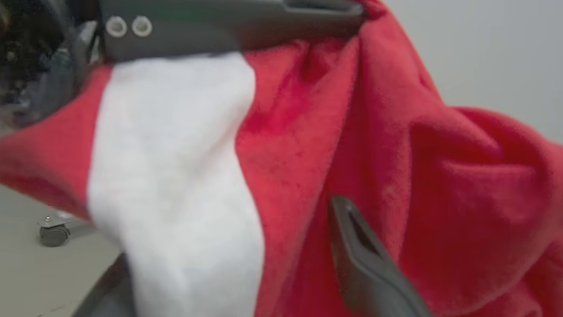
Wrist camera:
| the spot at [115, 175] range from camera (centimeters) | 7.6 |
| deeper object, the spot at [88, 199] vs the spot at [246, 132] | spot at [246, 132] |
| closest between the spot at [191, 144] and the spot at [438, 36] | spot at [191, 144] |
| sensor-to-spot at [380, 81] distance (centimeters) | 10.2 |
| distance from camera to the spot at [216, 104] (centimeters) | 9.1 |
